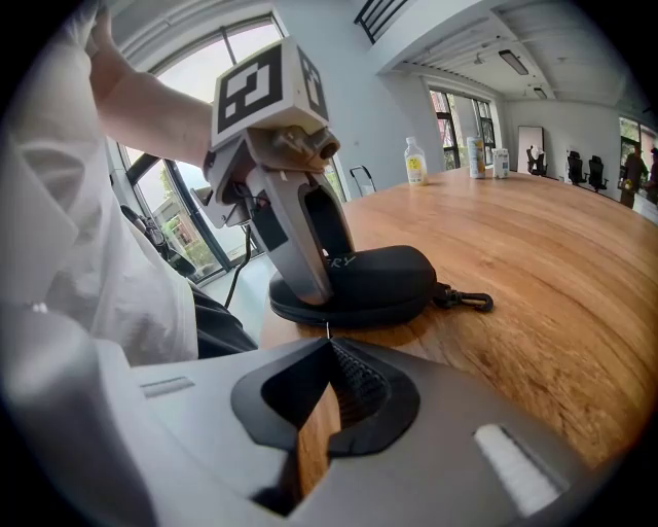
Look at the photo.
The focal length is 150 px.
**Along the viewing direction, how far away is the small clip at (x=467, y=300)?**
11.2 centimetres

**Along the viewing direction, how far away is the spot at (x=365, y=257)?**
13.0 centimetres

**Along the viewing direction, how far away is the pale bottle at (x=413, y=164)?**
44.1 centimetres

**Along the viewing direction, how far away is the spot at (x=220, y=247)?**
261.5 centimetres

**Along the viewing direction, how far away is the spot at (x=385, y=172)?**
228.3 centimetres

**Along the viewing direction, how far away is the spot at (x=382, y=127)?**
193.9 centimetres

